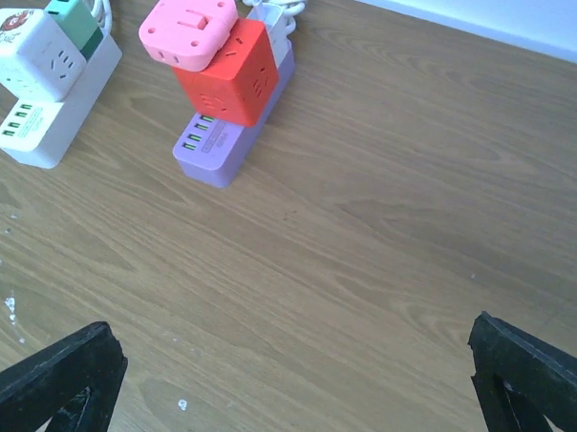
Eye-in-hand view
**The red cube adapter seen at column 228, row 76 vs the point at column 335, row 126, which is nearer the lens?
[A] the point at column 335, row 126
[B] the red cube adapter seen at column 228, row 76**
B

**What's the distance from my viewpoint to the pink plug seen at column 189, row 27?
[A] 26.4 cm
[B] 17.4 cm**
A

**What's the camera depth reading for the point at column 267, row 354?
[A] 17.8 cm
[B] 27.4 cm**
B

**Report the point-to-point distance between the pink plug seen at column 189, row 27 and the point at column 438, row 36.
[A] 41.9 cm
[B] 26.1 cm**
B

**Depth estimate for the point at column 380, row 323, please.
[A] 27.4 cm
[B] 19.5 cm**
A

**What's the z-distance of the point at column 332, row 166 from the camera?
[A] 33.2 cm
[B] 19.3 cm**
A

**Say the depth of the point at column 520, row 347.
[A] 7.3 cm
[B] 30.5 cm
[C] 62.5 cm
[D] 14.9 cm**
A

**The point at column 438, row 36 is how far from the camera?
[A] 38.2 cm
[B] 22.9 cm
[C] 8.2 cm
[D] 13.7 cm**
A

